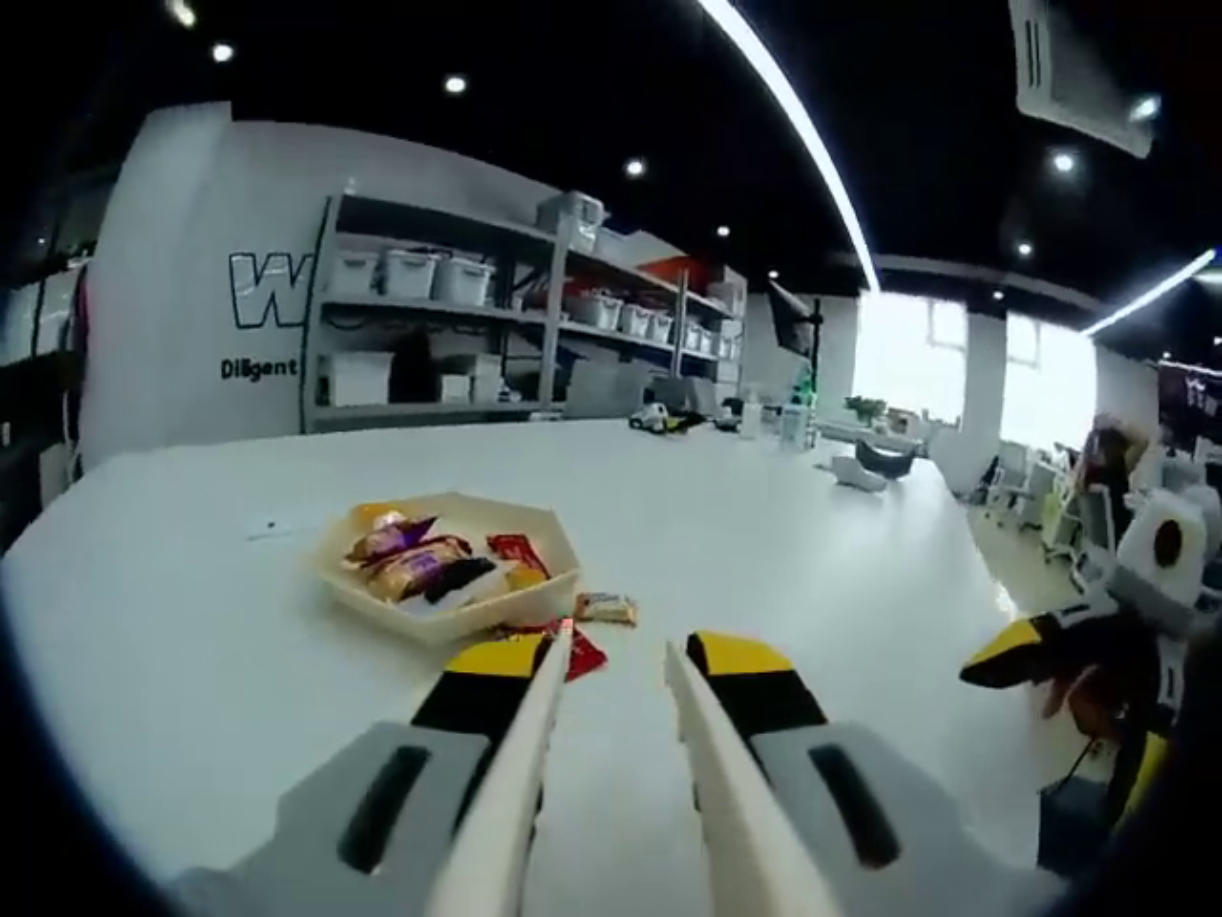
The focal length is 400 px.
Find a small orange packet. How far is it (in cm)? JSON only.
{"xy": [608, 608], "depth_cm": 25.1}
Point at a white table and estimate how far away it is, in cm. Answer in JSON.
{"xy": [802, 554], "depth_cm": 37.9}
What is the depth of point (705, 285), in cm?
458.5
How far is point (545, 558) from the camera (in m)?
0.315
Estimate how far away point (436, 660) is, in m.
0.186
